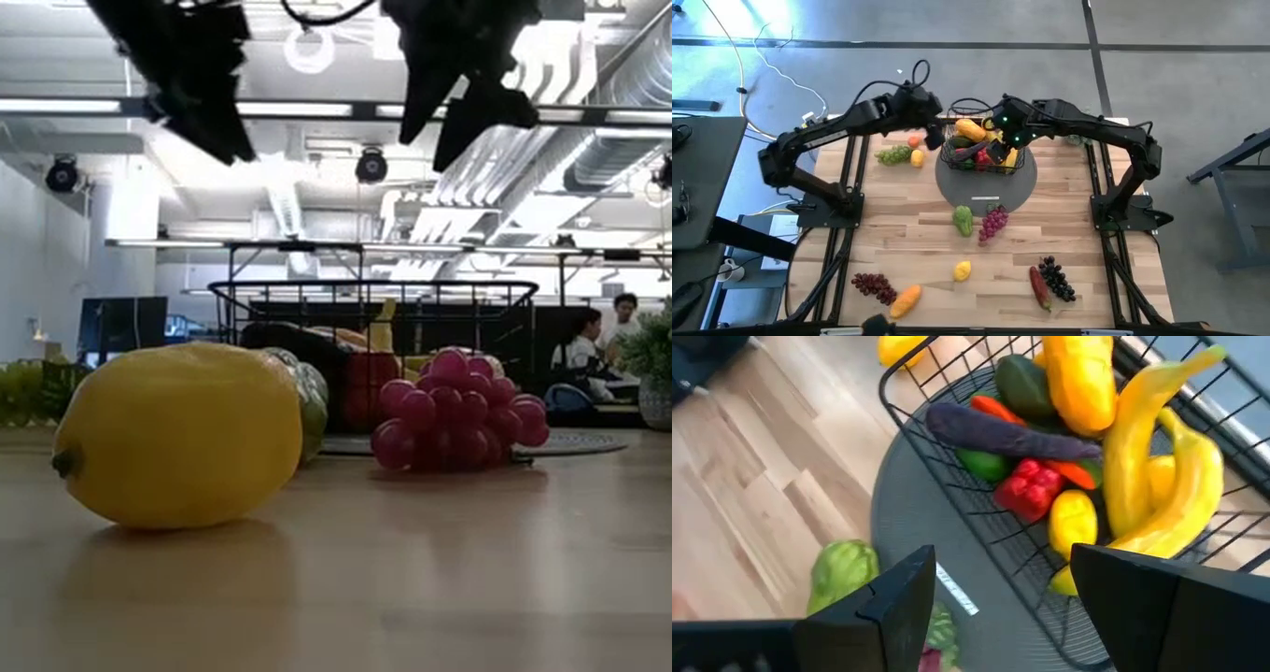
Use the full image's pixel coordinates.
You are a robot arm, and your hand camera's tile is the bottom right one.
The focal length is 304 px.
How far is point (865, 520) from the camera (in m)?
0.371
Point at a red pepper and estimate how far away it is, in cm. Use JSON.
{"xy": [1027, 490], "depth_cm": 27.8}
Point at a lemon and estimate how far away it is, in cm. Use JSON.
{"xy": [1074, 518], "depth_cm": 29.2}
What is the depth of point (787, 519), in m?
0.387
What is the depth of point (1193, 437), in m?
0.258
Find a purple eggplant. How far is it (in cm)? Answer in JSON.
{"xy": [1008, 433], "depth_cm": 26.8}
